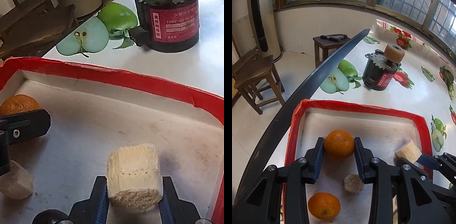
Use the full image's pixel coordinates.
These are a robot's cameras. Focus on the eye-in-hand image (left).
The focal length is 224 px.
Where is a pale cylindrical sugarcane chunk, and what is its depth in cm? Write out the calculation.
Location: (133, 176)
Opposite edges: (129, 146), (138, 213)
Size in the image = √((138 - 129)² + (213 - 146)²) = 68 px
True size ≈ 3.6 cm
Depth = focal length · true size / size in the image = 224 · 3.6 / 68 = 11.9 cm
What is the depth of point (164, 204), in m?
0.097
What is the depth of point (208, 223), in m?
0.077
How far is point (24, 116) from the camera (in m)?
0.135
